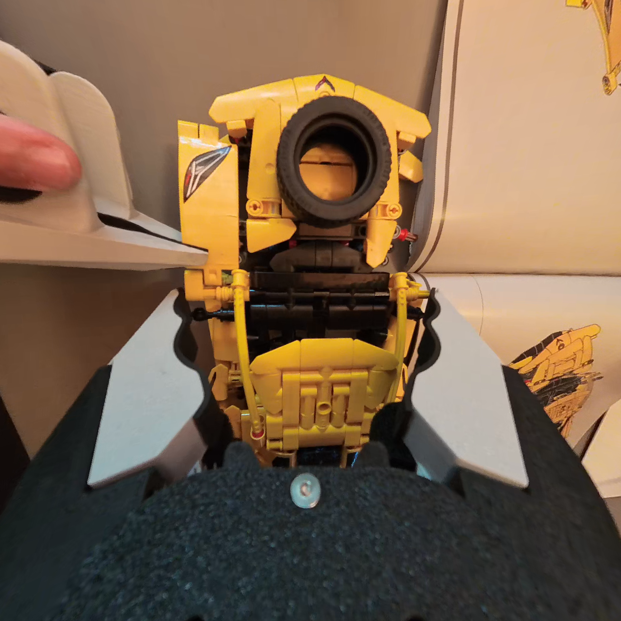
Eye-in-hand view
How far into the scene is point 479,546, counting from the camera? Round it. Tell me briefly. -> Point 479,546 appears at a camera distance of 4 centimeters.
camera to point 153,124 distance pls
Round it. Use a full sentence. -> Relative to the camera, point 153,124 sits at a depth of 14 centimeters.
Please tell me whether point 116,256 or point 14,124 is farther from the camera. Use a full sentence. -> Of point 116,256 and point 14,124, the one farther from the camera is point 116,256.
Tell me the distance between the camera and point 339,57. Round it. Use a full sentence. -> The distance from the camera to point 339,57 comes out to 13 centimeters.
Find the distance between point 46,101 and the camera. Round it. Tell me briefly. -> The camera sees point 46,101 at a depth of 8 centimeters.
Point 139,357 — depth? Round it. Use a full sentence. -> From where the picture was taken, point 139,357 is about 9 centimeters away.
